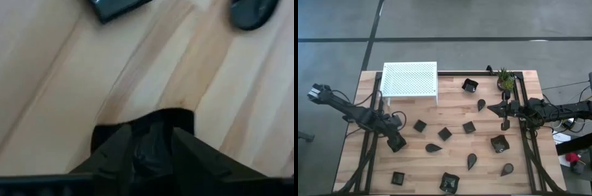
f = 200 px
* **Image vertical correction to aim the fingers at the small black plate seen at [150, 149]:** down
* **forward TCP travel left to the small black plate seen at [150, 149] (centimetres):** 5.9
